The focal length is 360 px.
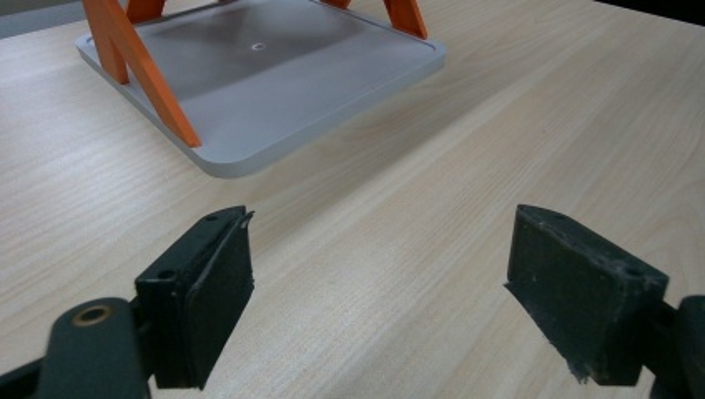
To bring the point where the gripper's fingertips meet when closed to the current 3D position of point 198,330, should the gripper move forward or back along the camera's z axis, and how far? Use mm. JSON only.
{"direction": "back", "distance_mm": 46}

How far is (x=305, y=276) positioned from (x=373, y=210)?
2.15 inches

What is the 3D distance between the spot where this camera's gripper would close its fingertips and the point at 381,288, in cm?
6.1

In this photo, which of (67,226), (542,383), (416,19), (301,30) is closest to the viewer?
(542,383)

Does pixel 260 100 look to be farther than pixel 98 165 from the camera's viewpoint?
Yes

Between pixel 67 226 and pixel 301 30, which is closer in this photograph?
pixel 67 226

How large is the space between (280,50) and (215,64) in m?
0.058

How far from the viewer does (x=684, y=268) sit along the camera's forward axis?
0.580 ft

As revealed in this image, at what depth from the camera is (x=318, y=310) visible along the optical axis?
6.15 inches

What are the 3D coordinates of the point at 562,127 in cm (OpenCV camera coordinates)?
(15.3, -5.3, 26.2)

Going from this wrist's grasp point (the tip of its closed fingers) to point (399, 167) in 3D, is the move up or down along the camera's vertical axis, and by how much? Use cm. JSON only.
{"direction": "up", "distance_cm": 2.8}

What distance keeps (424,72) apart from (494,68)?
2.73 inches

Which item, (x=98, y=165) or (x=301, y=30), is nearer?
(x=98, y=165)

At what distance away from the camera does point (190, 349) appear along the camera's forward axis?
0.214 ft

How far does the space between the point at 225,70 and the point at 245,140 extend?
101mm

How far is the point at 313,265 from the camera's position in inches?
6.80

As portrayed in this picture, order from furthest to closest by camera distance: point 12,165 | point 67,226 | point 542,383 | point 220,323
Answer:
point 12,165 > point 67,226 > point 542,383 > point 220,323

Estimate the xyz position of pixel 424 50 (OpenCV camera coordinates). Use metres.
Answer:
(0.065, -0.134, 0.325)

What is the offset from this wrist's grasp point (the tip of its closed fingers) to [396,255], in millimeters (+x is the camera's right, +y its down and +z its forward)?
(12, 20, 65)

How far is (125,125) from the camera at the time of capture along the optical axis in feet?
0.823

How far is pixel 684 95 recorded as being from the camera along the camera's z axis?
29.9 centimetres

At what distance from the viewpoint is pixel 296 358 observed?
14.2 centimetres

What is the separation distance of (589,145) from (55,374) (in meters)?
0.291

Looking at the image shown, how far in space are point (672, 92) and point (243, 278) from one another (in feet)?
1.255

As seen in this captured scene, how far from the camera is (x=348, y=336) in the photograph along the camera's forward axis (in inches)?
5.84

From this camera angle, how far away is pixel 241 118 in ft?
0.801

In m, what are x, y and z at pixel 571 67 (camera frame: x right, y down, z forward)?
(0.203, -0.123, 0.332)
